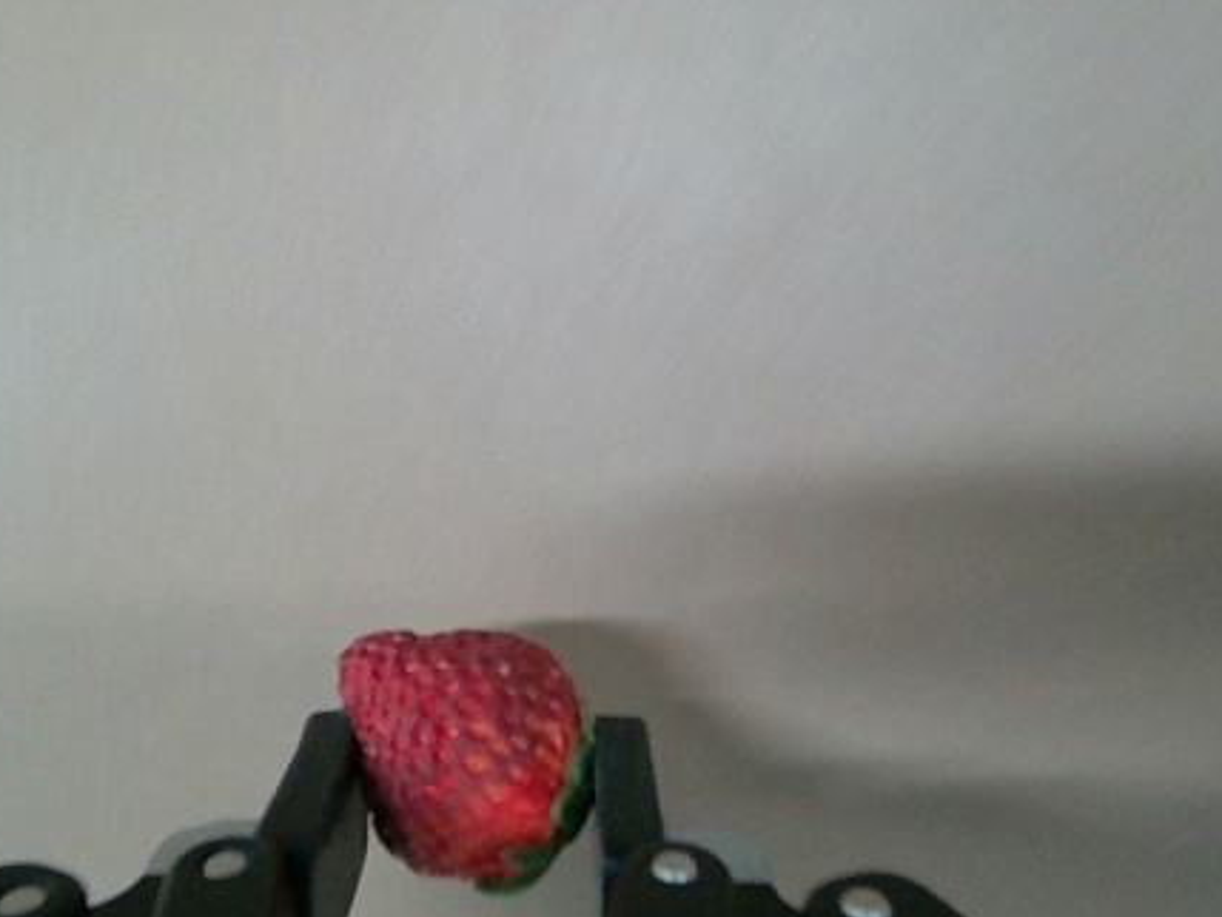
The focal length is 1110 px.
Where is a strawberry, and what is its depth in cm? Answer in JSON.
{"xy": [468, 753], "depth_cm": 14.0}
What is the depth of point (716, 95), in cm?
16.7
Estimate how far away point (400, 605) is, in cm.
18.7
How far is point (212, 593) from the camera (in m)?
0.199
